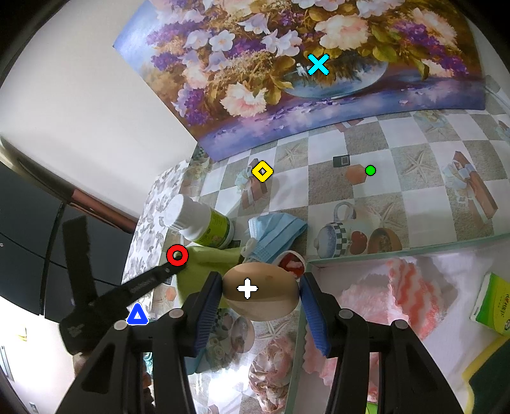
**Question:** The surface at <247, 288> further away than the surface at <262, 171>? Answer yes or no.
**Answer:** No.

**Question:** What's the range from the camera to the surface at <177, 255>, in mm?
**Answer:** 231 millimetres.

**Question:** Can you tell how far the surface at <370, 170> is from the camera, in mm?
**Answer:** 210 millimetres.

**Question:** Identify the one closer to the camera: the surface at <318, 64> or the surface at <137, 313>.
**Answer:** The surface at <318, 64>.

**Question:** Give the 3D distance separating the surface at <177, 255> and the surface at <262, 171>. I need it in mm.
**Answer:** 194 millimetres.

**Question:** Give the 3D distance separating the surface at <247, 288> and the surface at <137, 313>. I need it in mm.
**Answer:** 468 millimetres.

